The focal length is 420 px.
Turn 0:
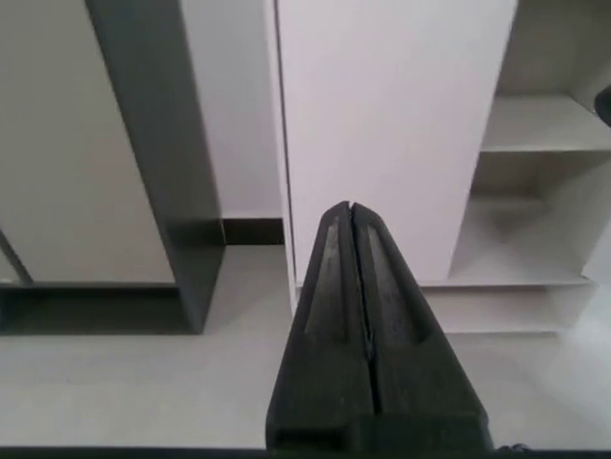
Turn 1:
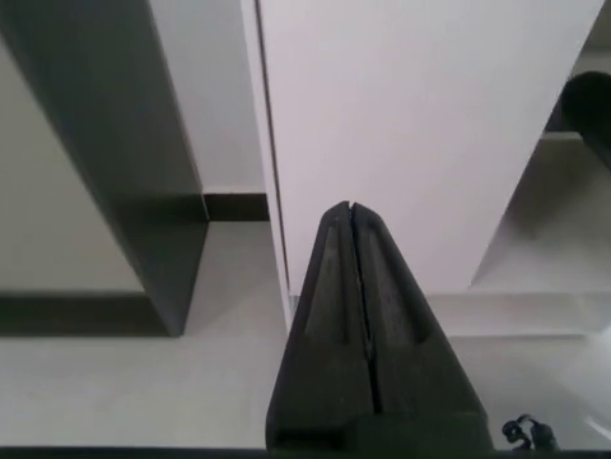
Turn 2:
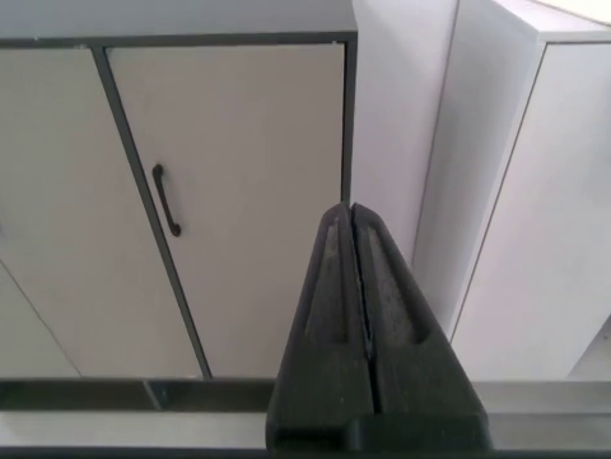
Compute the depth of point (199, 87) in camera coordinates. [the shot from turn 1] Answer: 51.1 cm
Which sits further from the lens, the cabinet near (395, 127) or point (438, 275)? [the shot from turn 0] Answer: Point (438, 275)
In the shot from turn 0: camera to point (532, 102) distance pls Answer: 56.1 cm
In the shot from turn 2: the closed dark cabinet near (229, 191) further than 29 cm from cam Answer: Yes
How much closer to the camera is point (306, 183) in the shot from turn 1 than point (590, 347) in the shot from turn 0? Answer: 22.3 cm
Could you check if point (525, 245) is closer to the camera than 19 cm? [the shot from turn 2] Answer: No
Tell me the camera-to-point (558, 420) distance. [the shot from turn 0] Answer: 49.8 cm
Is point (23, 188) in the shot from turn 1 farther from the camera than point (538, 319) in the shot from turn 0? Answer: No
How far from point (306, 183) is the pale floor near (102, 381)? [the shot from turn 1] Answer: 37.0 cm
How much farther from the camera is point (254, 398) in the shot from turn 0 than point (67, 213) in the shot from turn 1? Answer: 16.7 cm
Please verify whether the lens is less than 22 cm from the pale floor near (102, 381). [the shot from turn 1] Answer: No
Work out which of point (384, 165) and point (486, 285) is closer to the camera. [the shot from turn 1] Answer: Point (384, 165)
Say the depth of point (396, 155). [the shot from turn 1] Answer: 32.0 cm
